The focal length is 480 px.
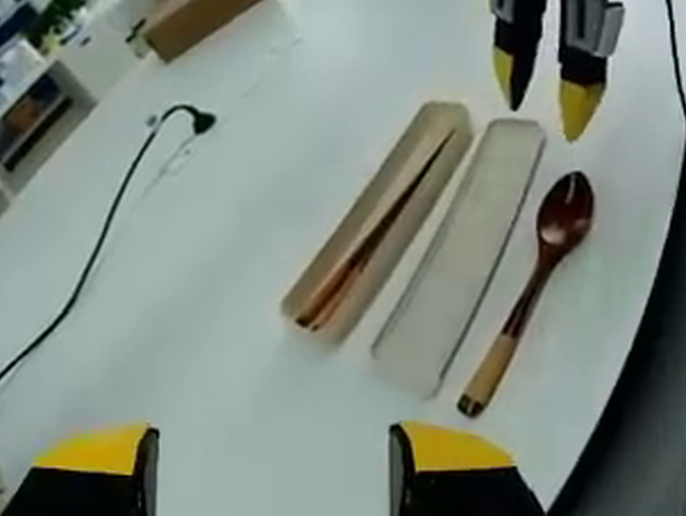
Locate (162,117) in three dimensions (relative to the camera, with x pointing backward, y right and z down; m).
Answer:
(-0.747, -0.304, -0.236)

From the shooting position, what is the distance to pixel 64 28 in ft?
8.236

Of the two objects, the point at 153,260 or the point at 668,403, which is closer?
the point at 668,403

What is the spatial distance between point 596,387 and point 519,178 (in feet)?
0.581

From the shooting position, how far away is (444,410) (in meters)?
0.288

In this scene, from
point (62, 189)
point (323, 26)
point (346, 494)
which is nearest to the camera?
point (346, 494)

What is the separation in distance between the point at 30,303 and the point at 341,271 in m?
0.530

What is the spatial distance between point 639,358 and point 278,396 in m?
0.250

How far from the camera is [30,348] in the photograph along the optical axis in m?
0.537

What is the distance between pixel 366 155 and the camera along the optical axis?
458 mm

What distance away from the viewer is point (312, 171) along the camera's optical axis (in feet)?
1.583

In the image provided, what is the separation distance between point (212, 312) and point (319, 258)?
0.124 metres

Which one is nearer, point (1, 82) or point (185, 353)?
point (185, 353)

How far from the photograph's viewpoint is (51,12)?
2.456 m

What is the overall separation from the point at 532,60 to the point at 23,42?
339.4 centimetres

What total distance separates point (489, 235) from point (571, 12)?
0.169 metres

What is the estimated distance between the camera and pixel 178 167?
2.066 feet

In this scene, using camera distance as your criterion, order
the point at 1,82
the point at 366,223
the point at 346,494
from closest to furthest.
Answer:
the point at 346,494
the point at 366,223
the point at 1,82

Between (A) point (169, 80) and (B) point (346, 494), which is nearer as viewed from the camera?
(B) point (346, 494)

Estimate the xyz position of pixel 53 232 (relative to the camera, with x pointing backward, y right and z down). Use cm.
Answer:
(-72.1, -49.6, -3.4)

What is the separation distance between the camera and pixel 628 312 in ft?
0.862

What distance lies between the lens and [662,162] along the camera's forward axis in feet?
0.986

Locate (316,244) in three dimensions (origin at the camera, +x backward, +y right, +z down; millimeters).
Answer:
(-421, -23, -12)
